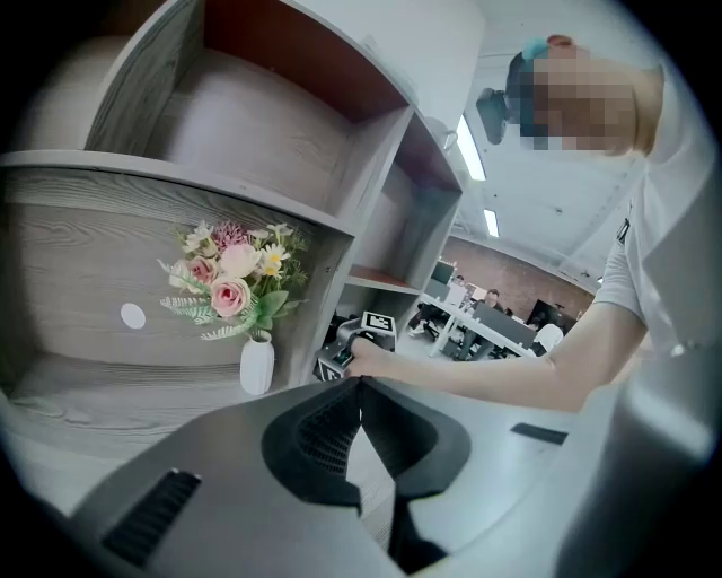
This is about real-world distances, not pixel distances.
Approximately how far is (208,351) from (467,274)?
4.898 metres

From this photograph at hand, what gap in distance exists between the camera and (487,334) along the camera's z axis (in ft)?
5.688

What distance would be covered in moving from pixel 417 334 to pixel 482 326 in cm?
120.7

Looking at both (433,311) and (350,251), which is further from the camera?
(433,311)

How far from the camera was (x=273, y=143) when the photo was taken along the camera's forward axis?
0.195 m

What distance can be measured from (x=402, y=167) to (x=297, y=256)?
0.331m

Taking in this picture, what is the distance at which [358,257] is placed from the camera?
408 mm

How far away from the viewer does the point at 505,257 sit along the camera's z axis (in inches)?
130.90

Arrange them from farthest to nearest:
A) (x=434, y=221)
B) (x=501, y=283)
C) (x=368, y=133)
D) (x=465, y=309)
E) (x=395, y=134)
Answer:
(x=501, y=283)
(x=465, y=309)
(x=434, y=221)
(x=368, y=133)
(x=395, y=134)

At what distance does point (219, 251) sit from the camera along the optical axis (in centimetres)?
16.4

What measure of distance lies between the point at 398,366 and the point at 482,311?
221.8 centimetres

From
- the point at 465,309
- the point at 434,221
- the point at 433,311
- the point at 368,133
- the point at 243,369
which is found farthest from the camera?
the point at 433,311

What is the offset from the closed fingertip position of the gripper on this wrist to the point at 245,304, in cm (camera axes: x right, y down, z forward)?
(-11.5, -4.0, 3.2)

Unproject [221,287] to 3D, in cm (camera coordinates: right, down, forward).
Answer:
(-12.5, -0.3, 13.0)

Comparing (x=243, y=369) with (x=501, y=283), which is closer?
(x=243, y=369)

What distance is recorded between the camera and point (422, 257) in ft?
1.351

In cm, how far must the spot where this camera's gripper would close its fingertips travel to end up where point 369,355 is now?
15.7

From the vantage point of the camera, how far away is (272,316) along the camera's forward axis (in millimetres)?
209

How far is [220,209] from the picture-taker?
7.13 inches

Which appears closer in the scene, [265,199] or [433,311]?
[265,199]

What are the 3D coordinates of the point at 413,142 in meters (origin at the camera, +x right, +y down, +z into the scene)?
(0.098, -0.267, 0.242)

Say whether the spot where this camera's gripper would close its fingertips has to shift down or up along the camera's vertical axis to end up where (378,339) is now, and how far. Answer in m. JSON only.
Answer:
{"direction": "down", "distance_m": 0.034}

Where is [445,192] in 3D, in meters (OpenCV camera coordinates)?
(0.217, -0.248, 0.369)

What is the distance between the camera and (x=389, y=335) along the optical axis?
0.954ft

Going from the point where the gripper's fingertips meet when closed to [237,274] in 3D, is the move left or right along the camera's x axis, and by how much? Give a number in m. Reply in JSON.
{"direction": "left", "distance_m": 0.125}

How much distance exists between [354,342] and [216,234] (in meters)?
0.251

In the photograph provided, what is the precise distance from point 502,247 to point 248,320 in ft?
16.259
